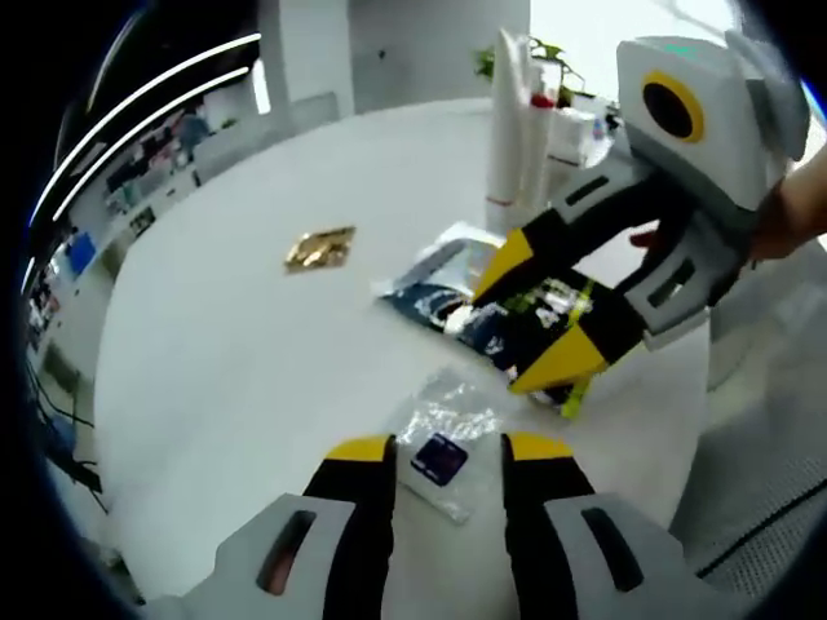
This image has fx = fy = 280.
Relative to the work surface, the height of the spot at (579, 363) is 2 inches.
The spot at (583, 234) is 3 inches above the work surface.
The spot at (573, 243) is 3 inches above the work surface.
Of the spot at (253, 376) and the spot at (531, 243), the spot at (531, 243) is higher.
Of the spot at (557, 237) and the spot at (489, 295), the spot at (557, 237) is higher.
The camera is 6 inches above the work surface.
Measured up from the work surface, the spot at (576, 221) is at 3 inches.
